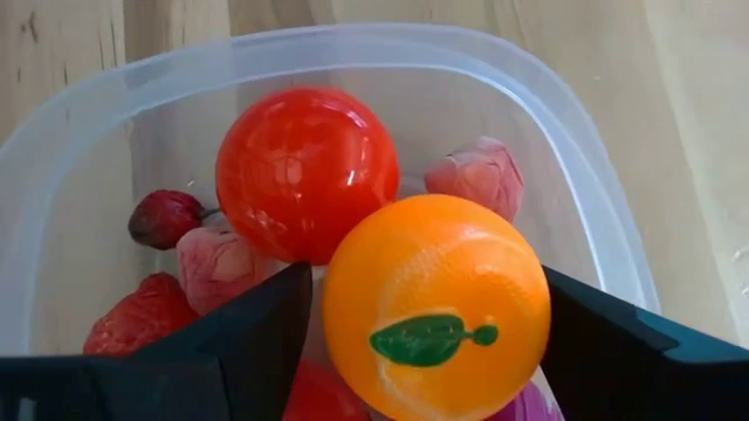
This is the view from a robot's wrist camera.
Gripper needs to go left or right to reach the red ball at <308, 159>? My answer: left.
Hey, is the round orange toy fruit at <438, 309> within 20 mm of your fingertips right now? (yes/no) No.
